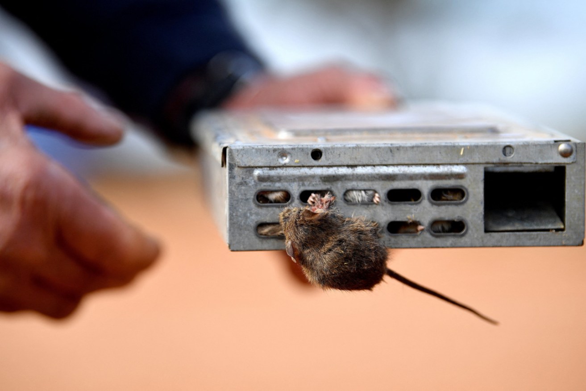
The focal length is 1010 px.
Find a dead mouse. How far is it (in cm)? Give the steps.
Pixel: (340, 249)
Endpoints: (279, 215), (497, 323)
Size in the image = √((497 − 279)² + (323 − 215)²) = 243 px
Physical size ≈ 10.5 cm
Distance = focal length × physical size / size in the image = 1010 × 10.5 / 243 = 43.6 cm
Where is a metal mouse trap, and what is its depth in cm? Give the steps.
Pixel: (394, 173)
Endpoints: (204, 162), (582, 185)
Size in the image = √((582 − 204)² + (185 − 162)²) = 379 px
Physical size ≈ 17.0 cm
Distance = focal length × physical size / size in the image = 1010 × 17.0 / 379 = 45.3 cm
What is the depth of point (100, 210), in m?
0.578
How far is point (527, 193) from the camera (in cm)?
47.6
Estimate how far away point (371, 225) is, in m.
0.443
